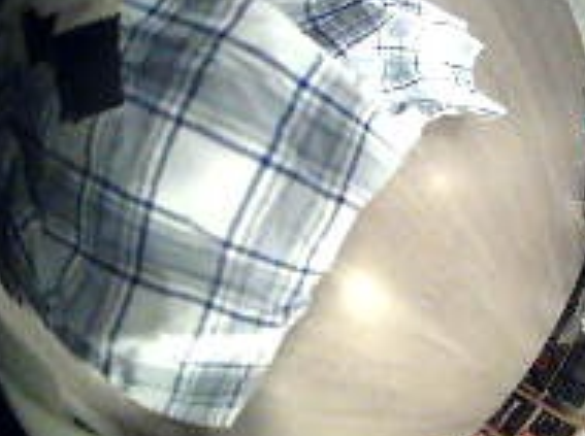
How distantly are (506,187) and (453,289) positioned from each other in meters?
0.129

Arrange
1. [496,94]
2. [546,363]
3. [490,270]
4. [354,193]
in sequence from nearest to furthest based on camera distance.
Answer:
[354,193] < [496,94] < [490,270] < [546,363]

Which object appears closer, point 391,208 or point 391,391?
point 391,208

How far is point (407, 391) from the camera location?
21.1 cm

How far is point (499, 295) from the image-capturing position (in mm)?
212

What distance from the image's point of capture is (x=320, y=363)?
0.174 metres

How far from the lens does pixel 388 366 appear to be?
0.624 ft

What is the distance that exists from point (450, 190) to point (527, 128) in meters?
0.168

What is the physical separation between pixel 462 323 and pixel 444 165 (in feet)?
0.609

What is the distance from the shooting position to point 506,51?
0.142m

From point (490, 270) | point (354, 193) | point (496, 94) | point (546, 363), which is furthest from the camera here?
point (546, 363)

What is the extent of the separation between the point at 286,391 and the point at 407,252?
0.510 feet

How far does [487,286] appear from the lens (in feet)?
0.657

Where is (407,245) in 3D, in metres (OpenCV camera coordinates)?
(0.085, 0.023, 0.162)

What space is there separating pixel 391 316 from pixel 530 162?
0.259 meters

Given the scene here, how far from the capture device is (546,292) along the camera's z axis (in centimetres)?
26.3

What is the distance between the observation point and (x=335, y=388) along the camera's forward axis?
0.615 ft

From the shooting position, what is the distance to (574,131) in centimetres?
19.6

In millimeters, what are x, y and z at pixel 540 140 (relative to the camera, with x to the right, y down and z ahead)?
(318, -98, 177)

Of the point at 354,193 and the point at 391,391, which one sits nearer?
the point at 354,193

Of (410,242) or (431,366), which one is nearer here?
(410,242)

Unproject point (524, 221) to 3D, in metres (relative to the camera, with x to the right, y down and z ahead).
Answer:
(0.288, 0.013, 0.197)

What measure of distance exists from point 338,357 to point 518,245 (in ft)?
0.850
